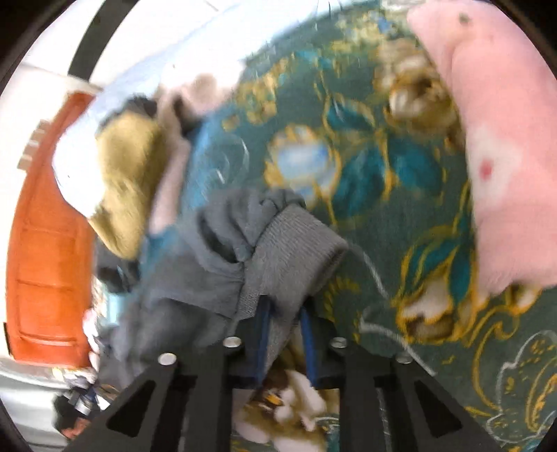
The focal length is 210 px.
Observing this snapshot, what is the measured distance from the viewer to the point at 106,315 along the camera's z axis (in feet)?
1.86

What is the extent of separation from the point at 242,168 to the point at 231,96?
0.16 m

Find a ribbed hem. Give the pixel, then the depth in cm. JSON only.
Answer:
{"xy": [296, 243], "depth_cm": 11.9}

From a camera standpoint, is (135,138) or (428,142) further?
(135,138)

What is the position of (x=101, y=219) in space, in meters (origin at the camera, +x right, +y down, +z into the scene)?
(-0.328, -0.045, 0.281)

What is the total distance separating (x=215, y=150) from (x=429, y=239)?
0.26 metres

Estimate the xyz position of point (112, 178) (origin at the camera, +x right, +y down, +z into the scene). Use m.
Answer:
(-0.216, -0.083, 0.198)

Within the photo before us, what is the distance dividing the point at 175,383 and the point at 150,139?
0.27 m

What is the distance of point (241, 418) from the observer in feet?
0.53

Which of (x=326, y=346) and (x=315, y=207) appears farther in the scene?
(x=315, y=207)

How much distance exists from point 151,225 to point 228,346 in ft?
0.93

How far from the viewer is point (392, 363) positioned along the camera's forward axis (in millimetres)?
64

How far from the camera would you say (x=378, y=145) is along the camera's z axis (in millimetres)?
133

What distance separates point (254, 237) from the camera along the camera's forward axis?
0.13 meters

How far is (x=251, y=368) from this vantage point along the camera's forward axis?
6.7cm

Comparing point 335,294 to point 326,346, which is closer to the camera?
point 326,346

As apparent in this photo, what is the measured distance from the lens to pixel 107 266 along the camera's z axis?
35.5 cm

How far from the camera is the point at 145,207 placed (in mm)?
255

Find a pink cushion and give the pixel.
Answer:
[505, 139]
